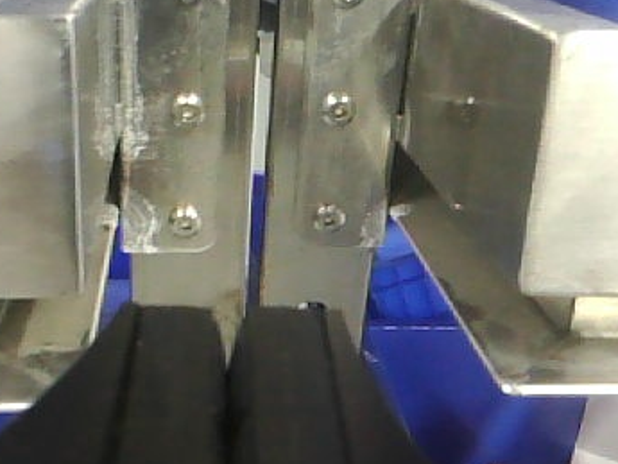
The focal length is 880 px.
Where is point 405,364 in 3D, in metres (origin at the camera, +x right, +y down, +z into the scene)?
(0.091, 0.126, 0.869)

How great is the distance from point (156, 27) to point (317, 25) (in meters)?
0.058

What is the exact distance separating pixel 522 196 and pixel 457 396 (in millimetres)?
686

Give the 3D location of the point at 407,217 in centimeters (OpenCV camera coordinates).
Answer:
(3.9, -0.6, 36.2)

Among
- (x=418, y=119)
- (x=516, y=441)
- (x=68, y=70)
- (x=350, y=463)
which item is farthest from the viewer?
(x=516, y=441)

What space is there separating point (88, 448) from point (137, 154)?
10.57 inches

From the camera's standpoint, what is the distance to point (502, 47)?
9.59 inches

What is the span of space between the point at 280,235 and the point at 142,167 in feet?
0.229

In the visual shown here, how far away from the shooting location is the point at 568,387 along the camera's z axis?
26.9 centimetres

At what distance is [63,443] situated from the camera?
0.258 feet

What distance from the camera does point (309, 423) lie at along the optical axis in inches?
3.51

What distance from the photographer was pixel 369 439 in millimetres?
88

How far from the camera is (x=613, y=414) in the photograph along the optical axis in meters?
0.913

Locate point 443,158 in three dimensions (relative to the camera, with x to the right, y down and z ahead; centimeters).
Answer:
(4.4, -2.5, 29.9)

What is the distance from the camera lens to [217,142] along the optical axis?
0.339 m

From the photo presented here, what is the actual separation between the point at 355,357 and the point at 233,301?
0.959 ft

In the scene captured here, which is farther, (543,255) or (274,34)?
(274,34)

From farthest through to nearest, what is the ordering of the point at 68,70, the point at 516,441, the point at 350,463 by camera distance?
the point at 516,441 > the point at 68,70 > the point at 350,463

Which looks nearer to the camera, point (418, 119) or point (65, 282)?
point (65, 282)

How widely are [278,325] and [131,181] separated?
24.8cm

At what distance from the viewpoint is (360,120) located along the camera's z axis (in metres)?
0.344

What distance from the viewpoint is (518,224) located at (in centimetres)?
23.5

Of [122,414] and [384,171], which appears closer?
[122,414]
